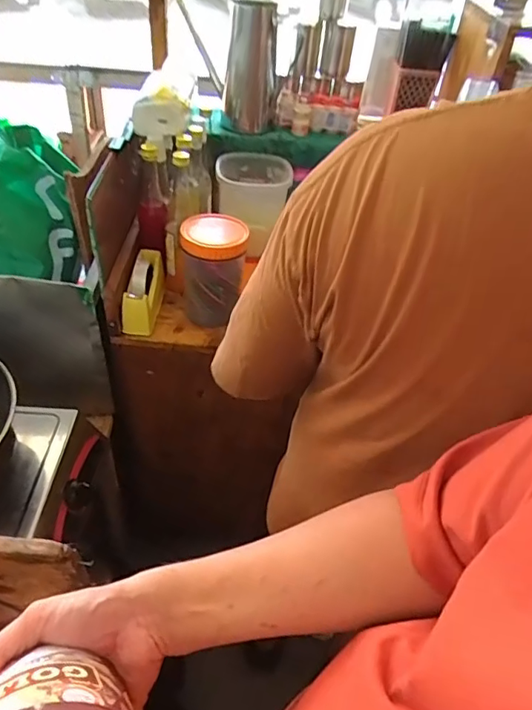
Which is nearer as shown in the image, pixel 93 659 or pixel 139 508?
pixel 93 659

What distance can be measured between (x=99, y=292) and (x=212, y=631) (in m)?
0.709

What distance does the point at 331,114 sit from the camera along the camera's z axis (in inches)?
48.26

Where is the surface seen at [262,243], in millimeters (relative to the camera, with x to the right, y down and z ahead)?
(-11, -259, 1244)

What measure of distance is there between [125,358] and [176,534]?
549 millimetres

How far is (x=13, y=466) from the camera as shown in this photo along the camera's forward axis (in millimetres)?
786

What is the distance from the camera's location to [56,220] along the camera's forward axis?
0.987 meters

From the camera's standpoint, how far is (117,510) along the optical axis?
4.069 ft

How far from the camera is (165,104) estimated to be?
103.4 centimetres

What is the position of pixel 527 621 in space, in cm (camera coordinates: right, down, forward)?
(10.8, 11.1, 21.6)

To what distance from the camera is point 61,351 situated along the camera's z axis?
0.913 meters

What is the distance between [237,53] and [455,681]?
128.7cm

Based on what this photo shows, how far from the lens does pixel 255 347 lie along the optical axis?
0.592 m

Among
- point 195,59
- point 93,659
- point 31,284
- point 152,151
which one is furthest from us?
point 195,59

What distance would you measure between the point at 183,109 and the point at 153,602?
971mm

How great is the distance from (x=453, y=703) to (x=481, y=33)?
3.487 ft

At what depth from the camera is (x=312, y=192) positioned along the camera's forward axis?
485mm

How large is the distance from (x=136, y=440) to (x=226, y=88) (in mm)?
845

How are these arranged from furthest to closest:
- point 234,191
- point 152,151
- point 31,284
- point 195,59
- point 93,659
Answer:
point 195,59
point 234,191
point 152,151
point 31,284
point 93,659

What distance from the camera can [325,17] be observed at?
48.64 inches

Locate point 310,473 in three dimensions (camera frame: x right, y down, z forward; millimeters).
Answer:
(53, 144, 628)

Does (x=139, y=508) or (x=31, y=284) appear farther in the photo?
(x=139, y=508)

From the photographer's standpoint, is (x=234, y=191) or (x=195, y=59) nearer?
(x=234, y=191)
